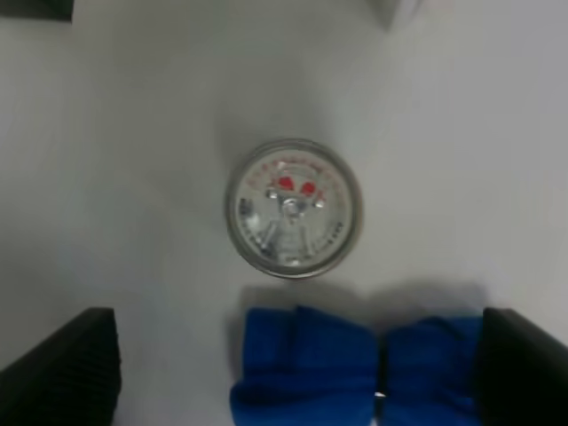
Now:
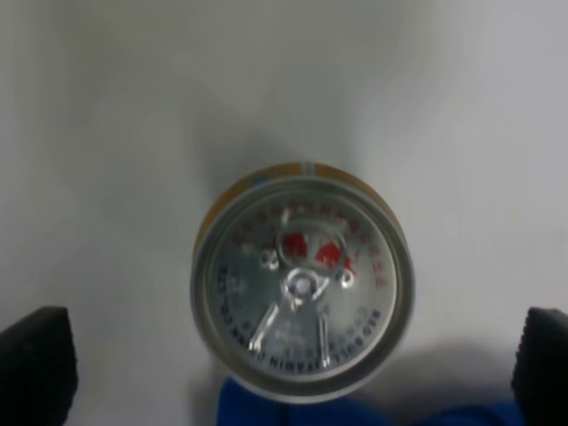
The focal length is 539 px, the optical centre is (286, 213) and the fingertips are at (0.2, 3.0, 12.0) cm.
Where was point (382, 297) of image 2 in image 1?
[343, 214]
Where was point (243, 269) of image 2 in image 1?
[255, 200]
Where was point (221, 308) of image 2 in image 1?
[243, 224]
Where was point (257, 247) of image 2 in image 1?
[263, 186]
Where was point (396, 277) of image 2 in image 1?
[350, 201]
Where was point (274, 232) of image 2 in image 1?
[273, 176]
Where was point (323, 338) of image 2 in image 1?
[307, 240]
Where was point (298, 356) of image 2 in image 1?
[292, 251]
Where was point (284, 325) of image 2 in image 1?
[283, 233]
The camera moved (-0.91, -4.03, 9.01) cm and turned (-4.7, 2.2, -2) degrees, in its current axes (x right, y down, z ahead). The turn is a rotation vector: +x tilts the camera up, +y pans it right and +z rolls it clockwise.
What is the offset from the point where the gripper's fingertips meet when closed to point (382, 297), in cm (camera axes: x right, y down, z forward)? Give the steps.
Same point in image 1: (343, 214)
Lens distortion: small
Without the rotation = (343, 214) rotated by (4.7, -2.2, 2) degrees = (323, 171)
Parallax in y = 171 − 297 = -126 px
Pixels from centre = 171 − 213 = -42 px
Depth = (focal length × move down − pixels from centre × move ahead) ÷ parallax = (539 × (-4.03) − (-42) × 9.01) ÷ (-126) = (-2172.17 − (-378.42)) ÷ (-126) = -1793.75 ÷ (-126) = 14.2 cm
Right of the camera = (x − centre x) × depth ÷ focal length = (382 − 286) × 14.2 ÷ 539 = 2.5 cm
Down from the camera = (y − centre y) × depth ÷ focal length = (297 − 213) × 14.2 ÷ 539 = 2.2 cm
Offset = (right, down, depth) − fingertips = (2.5, 2.2, 14.2) − (0.2, 3.0, 12.0) = (2.3, -0.8, 2.2) cm
Would the fingertips close on that exact spot? no
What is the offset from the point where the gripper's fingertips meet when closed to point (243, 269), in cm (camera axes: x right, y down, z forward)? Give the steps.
Same point in image 1: (255, 200)
Lens distortion: small
Without the rotation = (255, 200) rotated by (4.7, -2.2, 2) degrees = (235, 154)
Parallax in y = 154 − 269 = -115 px
Pixels from centre = 154 − 213 = -59 px
Depth = (focal length × move down − pixels from centre × move ahead) ÷ parallax = (539 × (-4.03) − (-59) × 9.01) ÷ (-115) = (-2172.17 − (-531.59)) ÷ (-115) = -1640.58 ÷ (-115) = 14.3 cm
Right of the camera = (x − centre x) × depth ÷ focal length = (243 − 286) × 14.3 ÷ 539 = -1.1 cm
Down from the camera = (y − centre y) × depth ÷ focal length = (269 − 213) × 14.3 ÷ 539 = 1.5 cm
Offset = (right, down, depth) − fingertips = (-1.1, 1.5, 14.3) − (0.2, 3.0, 12.0) = (-1.3, -1.5, 2.3) cm
Would the fingertips close on that exact spot? no
